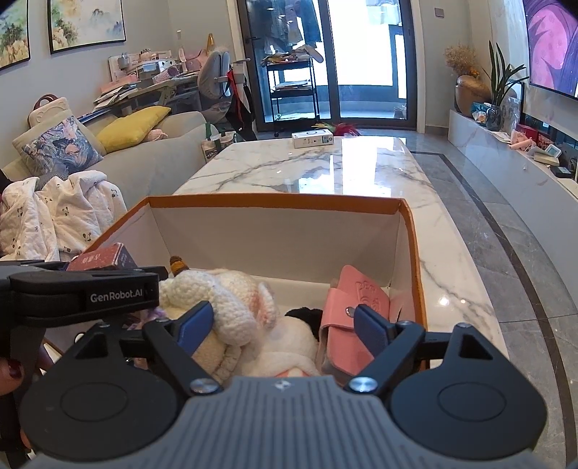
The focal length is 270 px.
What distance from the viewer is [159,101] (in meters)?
1.57

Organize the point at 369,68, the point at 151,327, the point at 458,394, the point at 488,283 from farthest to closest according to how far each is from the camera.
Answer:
the point at 369,68
the point at 488,283
the point at 151,327
the point at 458,394

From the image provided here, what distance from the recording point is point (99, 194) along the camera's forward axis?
72.9 cm

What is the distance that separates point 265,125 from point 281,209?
2582 millimetres

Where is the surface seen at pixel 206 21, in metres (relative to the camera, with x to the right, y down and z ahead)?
(-0.781, -2.222, 1.947)

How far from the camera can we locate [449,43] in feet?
5.20

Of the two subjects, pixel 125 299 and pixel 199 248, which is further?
pixel 199 248

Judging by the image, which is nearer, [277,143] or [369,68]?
[277,143]

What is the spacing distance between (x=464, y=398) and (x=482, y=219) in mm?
1349

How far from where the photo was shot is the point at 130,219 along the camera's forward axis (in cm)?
27.6

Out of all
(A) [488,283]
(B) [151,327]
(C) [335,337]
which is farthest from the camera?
(A) [488,283]

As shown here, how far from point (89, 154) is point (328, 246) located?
134.3cm

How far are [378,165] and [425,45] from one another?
2.22 m

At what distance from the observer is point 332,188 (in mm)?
515

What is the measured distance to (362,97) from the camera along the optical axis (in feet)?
7.98

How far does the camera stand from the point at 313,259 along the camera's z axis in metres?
0.28

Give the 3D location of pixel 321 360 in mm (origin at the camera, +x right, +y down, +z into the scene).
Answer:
(25, 81, 175)

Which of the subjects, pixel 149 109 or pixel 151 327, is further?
pixel 149 109

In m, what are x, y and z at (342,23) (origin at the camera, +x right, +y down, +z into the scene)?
(0.561, -2.141, 1.949)

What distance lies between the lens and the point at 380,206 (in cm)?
22.9

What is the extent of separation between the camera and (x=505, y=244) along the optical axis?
2.851 feet

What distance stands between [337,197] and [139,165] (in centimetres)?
104.0
